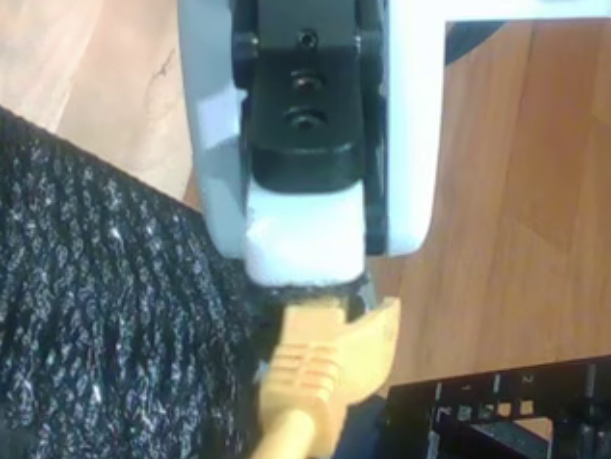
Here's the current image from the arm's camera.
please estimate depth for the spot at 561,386 I'd estimate 605 millimetres.
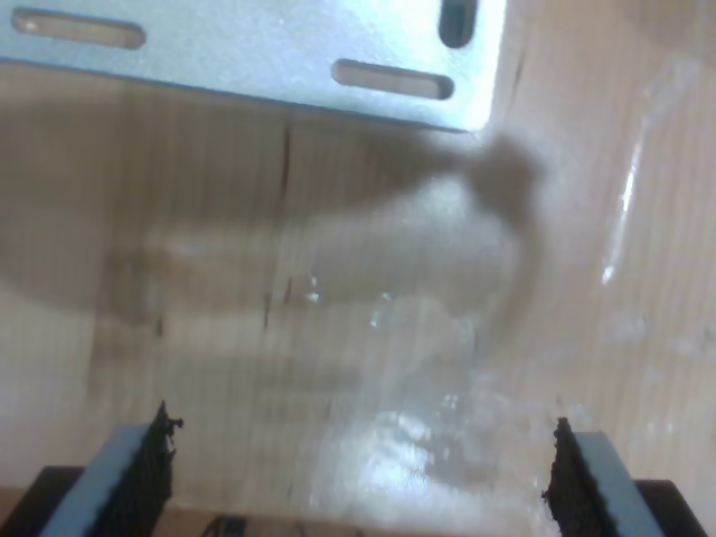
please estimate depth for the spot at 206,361 I'd estimate 182 millimetres.
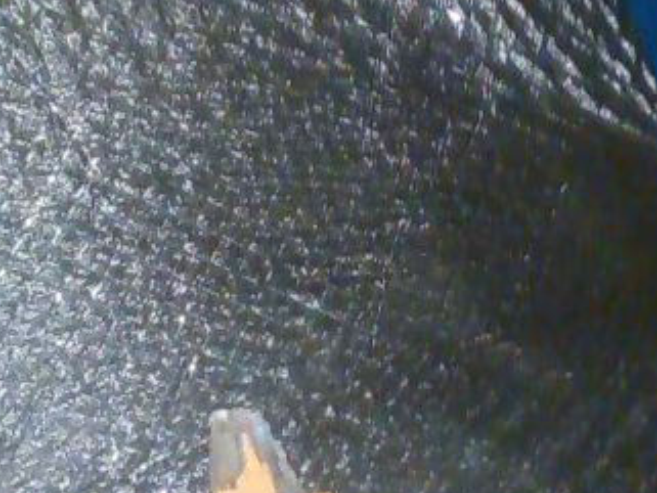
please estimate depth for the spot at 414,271 I'd estimate 393 millimetres.
